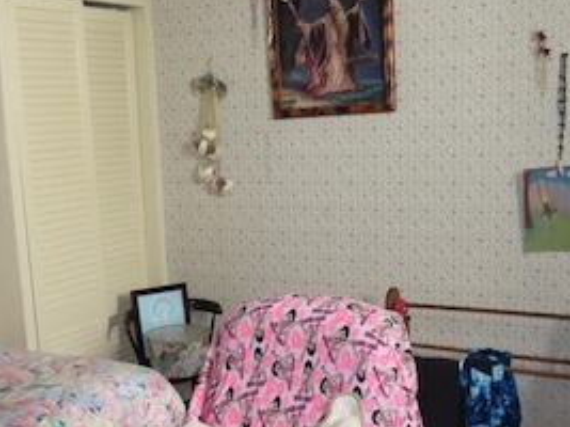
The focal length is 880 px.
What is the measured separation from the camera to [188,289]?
156 inches

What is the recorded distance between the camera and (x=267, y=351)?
260cm

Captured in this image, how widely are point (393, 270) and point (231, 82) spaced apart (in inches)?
41.2

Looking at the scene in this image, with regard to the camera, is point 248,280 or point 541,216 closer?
point 541,216

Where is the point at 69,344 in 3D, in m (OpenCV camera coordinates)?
(-0.87, 0.53, 3.49)

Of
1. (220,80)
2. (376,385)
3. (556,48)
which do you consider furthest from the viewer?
(220,80)

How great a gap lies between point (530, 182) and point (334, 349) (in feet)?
3.61

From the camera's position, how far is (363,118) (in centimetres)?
347

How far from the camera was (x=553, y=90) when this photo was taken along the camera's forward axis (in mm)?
3114

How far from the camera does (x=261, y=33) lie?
3.64 meters

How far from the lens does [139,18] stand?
152 inches

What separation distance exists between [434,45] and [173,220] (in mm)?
1393

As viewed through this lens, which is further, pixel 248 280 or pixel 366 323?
pixel 248 280

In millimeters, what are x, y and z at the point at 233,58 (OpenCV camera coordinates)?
(-215, -636, 3719)

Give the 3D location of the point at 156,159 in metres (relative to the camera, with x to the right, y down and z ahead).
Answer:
(-0.57, -0.24, 3.95)

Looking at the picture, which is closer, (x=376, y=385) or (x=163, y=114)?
(x=376, y=385)

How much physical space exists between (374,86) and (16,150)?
4.48 ft

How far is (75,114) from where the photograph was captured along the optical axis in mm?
3531

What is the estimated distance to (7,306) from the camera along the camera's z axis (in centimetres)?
332

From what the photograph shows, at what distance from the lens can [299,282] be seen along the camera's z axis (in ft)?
12.1

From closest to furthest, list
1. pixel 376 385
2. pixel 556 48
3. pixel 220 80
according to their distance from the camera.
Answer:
pixel 376 385 < pixel 556 48 < pixel 220 80

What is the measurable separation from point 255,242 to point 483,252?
999 millimetres

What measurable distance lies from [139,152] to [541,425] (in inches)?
80.7
